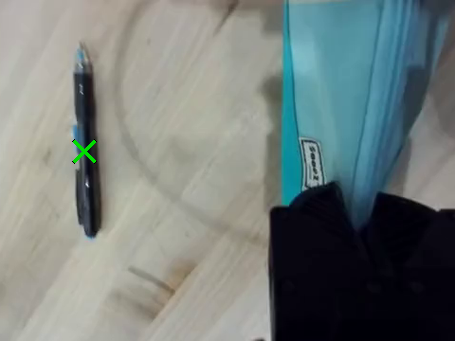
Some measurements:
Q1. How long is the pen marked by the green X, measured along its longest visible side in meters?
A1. Somewhere around 0.146m.

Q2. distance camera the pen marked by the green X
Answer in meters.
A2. It's 0.259m away.

